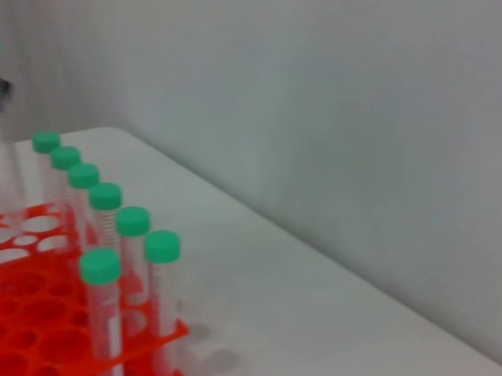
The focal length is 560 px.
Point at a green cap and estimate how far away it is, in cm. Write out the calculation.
Pixel: (99, 264)
Edges: (100, 248), (100, 284)
Size in pixels = 284 - 248 = 36 px
Real size: about 2.0 cm
Distance from the camera = focal length * real size / size in pixels = 560 * 2.0 / 36 = 31.1 cm
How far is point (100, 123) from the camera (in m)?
0.882
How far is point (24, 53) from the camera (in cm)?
102.4
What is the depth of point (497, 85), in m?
0.392
